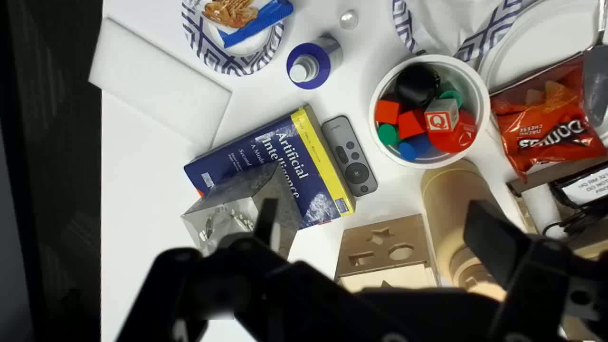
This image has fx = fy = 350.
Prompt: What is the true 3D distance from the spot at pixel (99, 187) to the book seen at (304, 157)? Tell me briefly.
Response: Just about 149 centimetres.

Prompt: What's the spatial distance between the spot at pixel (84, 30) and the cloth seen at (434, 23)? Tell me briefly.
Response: Straight line: 147 centimetres.

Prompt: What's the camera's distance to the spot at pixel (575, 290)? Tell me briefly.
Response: Maybe 11 centimetres.

